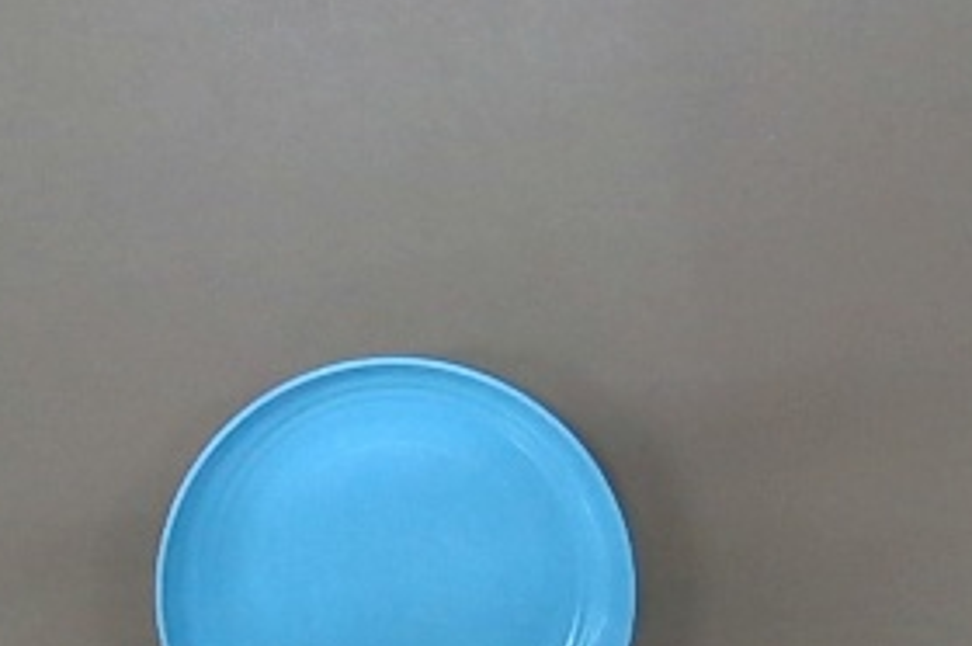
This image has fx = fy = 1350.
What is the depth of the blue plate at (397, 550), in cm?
56.2
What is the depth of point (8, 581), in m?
0.577
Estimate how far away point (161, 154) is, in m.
0.572
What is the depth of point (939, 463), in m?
0.577
